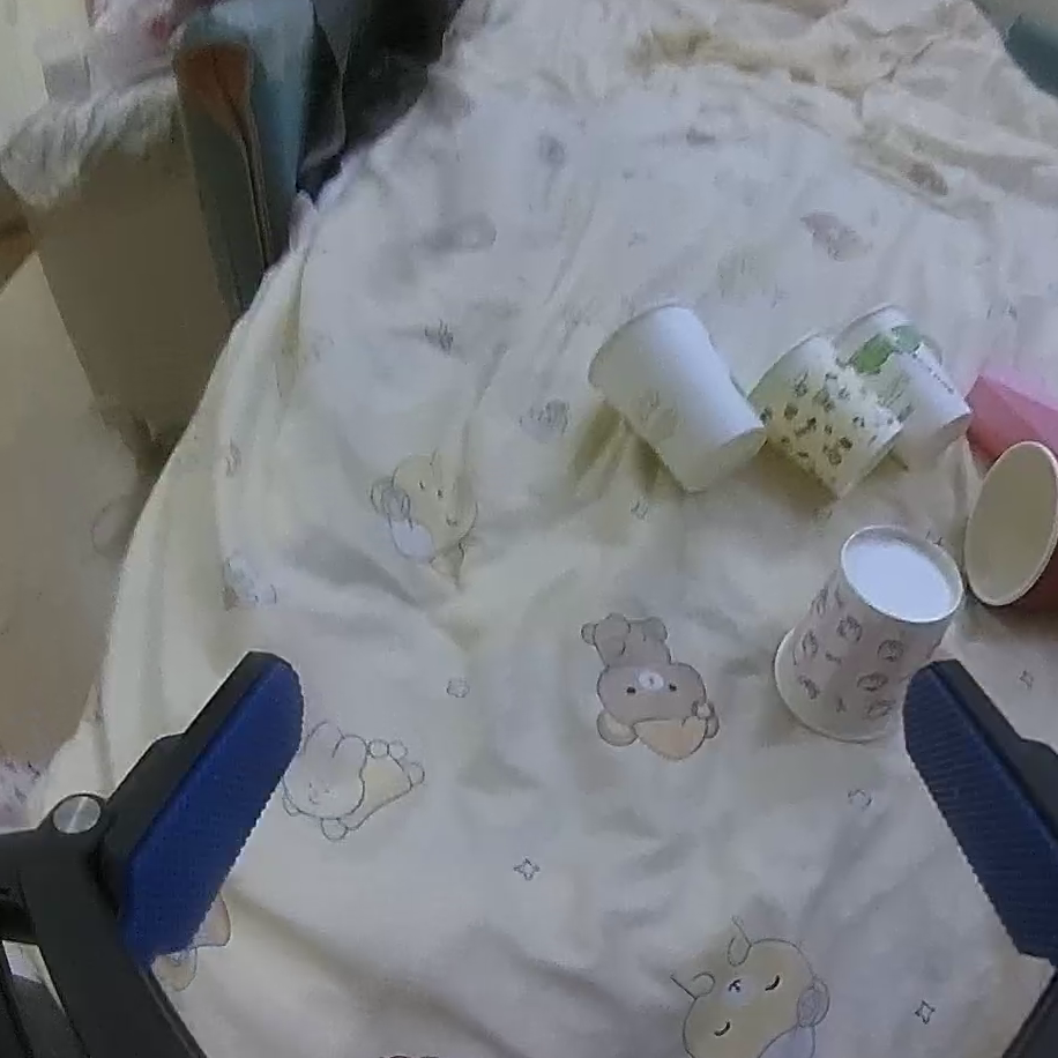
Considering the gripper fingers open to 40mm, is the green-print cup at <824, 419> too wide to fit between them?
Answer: yes
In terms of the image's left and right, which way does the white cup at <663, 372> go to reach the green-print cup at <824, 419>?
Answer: right
